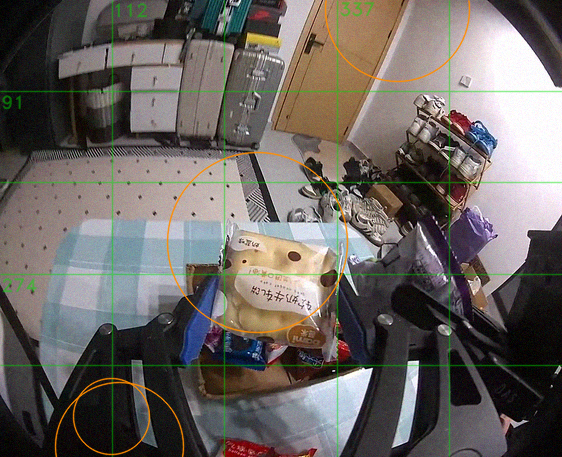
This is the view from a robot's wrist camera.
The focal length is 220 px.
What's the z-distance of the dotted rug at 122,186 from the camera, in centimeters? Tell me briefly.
Roughly 107cm.
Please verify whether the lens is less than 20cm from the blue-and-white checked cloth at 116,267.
no
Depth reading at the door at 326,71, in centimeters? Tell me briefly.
Roughly 189cm.
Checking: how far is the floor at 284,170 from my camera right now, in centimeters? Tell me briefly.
167cm, roughly.
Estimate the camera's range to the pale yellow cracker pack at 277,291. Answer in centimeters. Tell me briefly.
I'd estimate 11cm.
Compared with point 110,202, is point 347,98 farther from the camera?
yes
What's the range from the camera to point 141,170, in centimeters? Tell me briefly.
Point 141,170 sits about 121cm away.
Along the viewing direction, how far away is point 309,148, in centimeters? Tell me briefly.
218cm.
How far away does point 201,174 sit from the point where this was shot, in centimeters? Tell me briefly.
Depth: 133cm.
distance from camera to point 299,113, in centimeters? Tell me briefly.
Approximately 224cm.
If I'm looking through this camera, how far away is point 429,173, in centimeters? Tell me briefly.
I'd estimate 140cm.
